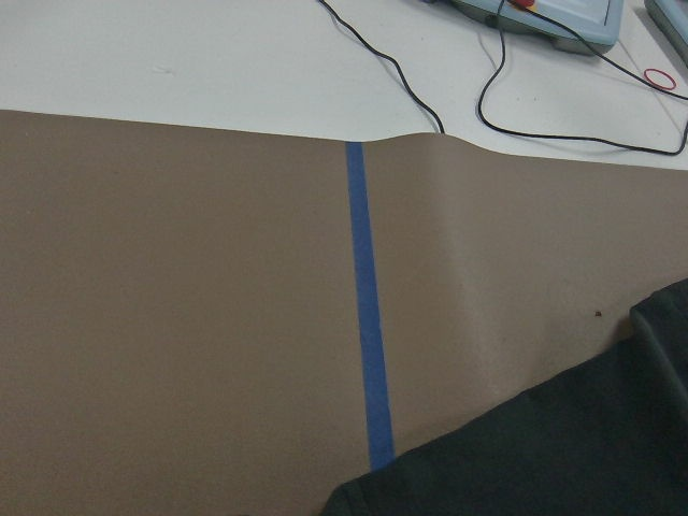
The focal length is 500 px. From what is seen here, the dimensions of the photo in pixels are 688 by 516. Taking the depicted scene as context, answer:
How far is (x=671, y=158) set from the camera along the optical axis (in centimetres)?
52.9

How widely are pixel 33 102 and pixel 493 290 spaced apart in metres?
0.410

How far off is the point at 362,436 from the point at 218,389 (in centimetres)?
6.1

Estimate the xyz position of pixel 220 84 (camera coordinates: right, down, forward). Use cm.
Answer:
(-11.9, -16.9, 48.0)

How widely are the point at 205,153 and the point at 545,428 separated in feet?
0.722

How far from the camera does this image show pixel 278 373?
21.1 cm

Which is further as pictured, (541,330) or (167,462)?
(541,330)

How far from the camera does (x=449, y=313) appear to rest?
9.51 inches

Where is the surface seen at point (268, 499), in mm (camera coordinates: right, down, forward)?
(-28, 87, 182)

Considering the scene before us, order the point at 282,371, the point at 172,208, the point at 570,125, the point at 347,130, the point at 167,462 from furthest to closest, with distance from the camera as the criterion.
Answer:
the point at 570,125 → the point at 347,130 → the point at 172,208 → the point at 282,371 → the point at 167,462

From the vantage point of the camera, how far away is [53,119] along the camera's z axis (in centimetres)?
27.7

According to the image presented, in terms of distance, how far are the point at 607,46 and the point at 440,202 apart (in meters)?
0.478

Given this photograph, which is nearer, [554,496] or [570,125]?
[554,496]

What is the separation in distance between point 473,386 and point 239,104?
0.353 m

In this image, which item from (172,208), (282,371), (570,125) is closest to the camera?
(282,371)

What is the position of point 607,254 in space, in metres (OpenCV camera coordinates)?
(0.148, -0.004, 0.281)

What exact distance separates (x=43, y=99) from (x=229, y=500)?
400 mm

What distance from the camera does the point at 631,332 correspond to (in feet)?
0.818

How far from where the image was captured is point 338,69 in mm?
526

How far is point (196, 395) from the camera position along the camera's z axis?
20.0 cm

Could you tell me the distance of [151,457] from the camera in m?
0.184

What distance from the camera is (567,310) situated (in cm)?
25.4

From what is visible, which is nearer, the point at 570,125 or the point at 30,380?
the point at 30,380
